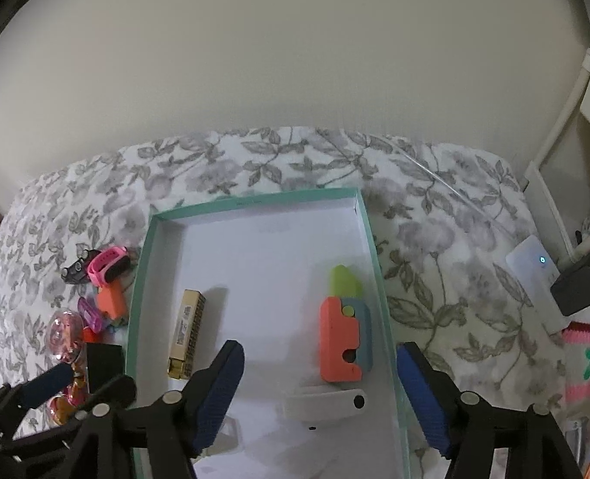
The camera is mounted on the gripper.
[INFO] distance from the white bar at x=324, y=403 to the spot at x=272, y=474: 9.1cm
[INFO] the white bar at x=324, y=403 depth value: 14.8cm
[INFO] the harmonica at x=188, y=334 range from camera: 20.4cm
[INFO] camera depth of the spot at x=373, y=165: 32.5cm
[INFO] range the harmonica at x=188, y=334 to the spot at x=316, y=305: 11.6cm
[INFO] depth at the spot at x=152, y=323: 23.3cm
